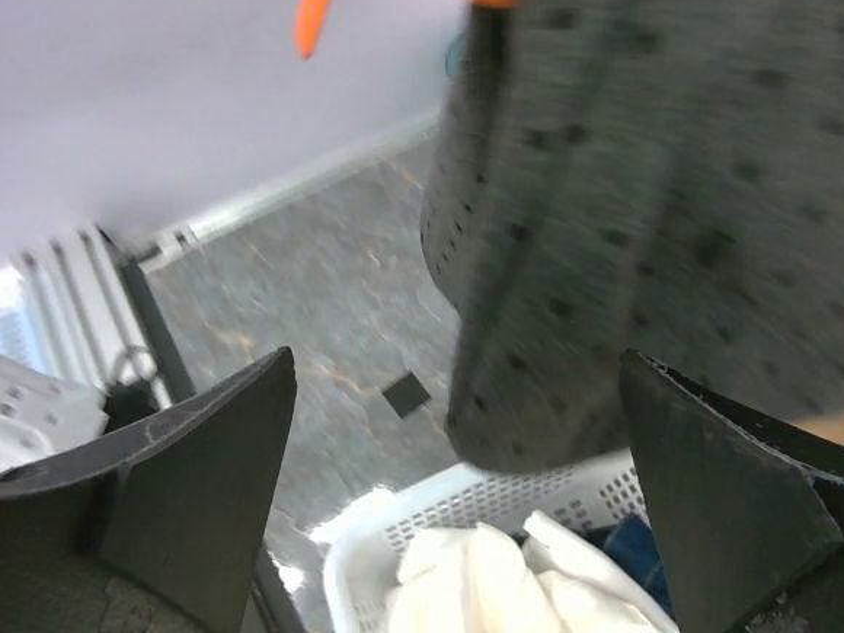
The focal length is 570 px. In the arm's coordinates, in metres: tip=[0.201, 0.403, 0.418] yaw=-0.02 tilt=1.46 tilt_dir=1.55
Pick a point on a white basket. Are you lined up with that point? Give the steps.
White basket: pixel (590, 495)
Where the gripper would land if lowered straight down: (445, 554)
Offset right in the image ≈ 0.128 m
Offset up in the image ≈ 0.061 m
Image right, in the arm's axes = (cos(yaw), sin(yaw)) = (cos(-0.02), sin(-0.02)) = (1.000, -0.020)
Image up, in the arm's axes = (-sin(yaw), cos(yaw)) = (0.020, 1.000)
Move = offset right × image right + offset up × image up = 0.128 × (1.000, -0.020) + 0.061 × (0.020, 1.000) = (0.129, 0.058) m
Target = tip + move = (0.201, 0.403) + (0.129, 0.058) = (0.330, 0.461) m
Length of the move = √(0.129² + 0.058²) = 0.141 m
Lined up (within 0.02 m)? 0.141 ≥ 0.02, so no
